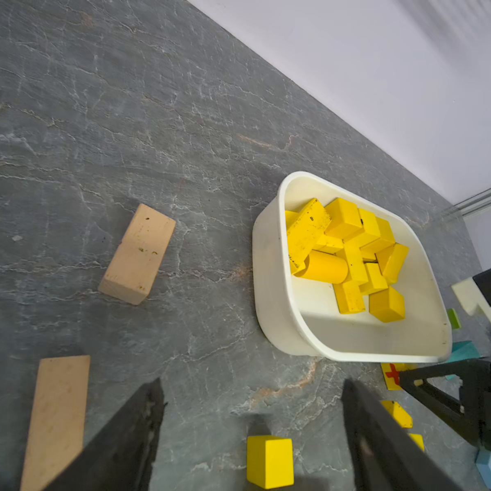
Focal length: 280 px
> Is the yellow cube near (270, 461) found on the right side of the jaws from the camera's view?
Yes.
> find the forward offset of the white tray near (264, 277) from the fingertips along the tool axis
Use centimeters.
Close to 14.1 centimeters.
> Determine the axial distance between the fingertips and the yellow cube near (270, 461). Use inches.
1.7 inches ahead.
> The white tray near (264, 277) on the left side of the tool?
No.
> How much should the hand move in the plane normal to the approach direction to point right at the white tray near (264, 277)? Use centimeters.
Go 1.6 centimeters right and 4.8 centimeters down.
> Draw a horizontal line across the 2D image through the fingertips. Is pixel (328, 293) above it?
Yes.
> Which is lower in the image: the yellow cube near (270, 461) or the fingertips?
The yellow cube near (270, 461) is lower in the image.
